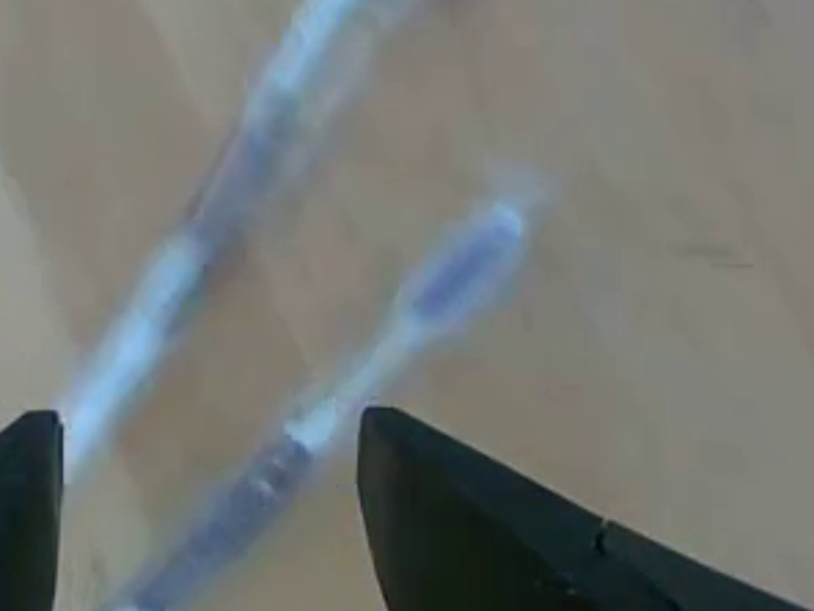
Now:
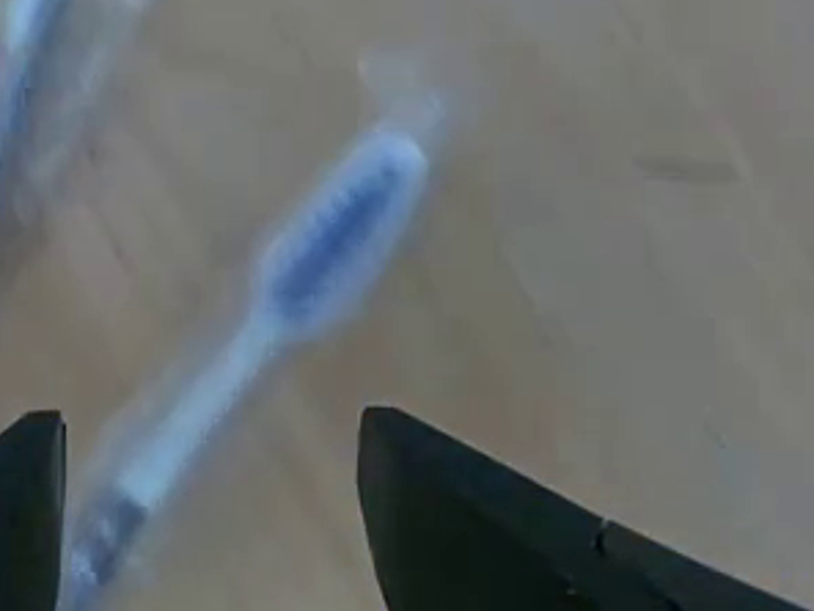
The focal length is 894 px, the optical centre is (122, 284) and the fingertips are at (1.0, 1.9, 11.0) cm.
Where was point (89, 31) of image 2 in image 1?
[300, 125]
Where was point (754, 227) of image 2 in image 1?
[756, 296]
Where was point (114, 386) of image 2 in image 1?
[295, 363]
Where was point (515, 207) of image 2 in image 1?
[587, 264]
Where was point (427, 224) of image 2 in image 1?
[525, 270]
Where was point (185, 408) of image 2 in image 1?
[345, 382]
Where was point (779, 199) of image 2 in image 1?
[774, 279]
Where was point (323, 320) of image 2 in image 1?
[450, 328]
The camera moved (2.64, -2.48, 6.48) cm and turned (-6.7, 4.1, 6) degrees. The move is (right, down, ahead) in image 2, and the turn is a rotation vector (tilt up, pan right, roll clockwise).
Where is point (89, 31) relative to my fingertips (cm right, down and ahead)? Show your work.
In image 1: (300, 125)
Lens distortion: small
Without the rotation = (300, 125) rotated by (6.7, -4.1, -6) degrees = (215, 2)
Parallax in x = 215 - 89 = 126 px
Pixels from centre = 215 - 122 = 93 px
Depth = (focal length × move right - pixels from centre × move ahead) / parallax = (894 × 2.64 - 93 × 6.48) / 126 = (2360.16 - 602.64) / 126 = 1757.52 / 126 = 13.9 cm
Right of the camera = (x - centre x) × depth / focal length = (89 - 122) × 13.9 / 894 = -0.5 cm
Down from the camera = (y - centre y) × depth / focal length = (31 - 284) × 13.9 / 894 = -3.9 cm
Offset = (right, down, depth) - fingertips = (-0.5, -3.9, 13.9) - (1.0, 1.9, 11.0) = (-1.5, -5.8, 2.9) cm
Would the fingertips close on that exact spot? no
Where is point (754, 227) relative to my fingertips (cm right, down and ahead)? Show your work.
In image 1: (756, 296)
Lens distortion: small
Without the rotation = (756, 296) rotated by (6.7, -4.1, -6) degrees = (662, 132)
Parallax in y = 132 - 227 = -95 px
Pixels from centre = 132 - 284 = -152 px
Depth = (focal length × move down - pixels from centre × move ahead) / parallax = (894 × (-2.48) - (-152) × 6.48) / (-95) = (-2217.12 - (-984.96)) / (-95) = -1232.16 / (-95) = 13.0 cm
Right of the camera ≈ 9.3 cm
Down from the camera ≈ -0.9 cm
Offset = (right, down, depth) - fingertips = (9.3, -0.9, 13.0) - (1.0, 1.9, 11.0) = (8.3, -2.8, 2.0) cm
Would the fingertips close on that exact spot? no
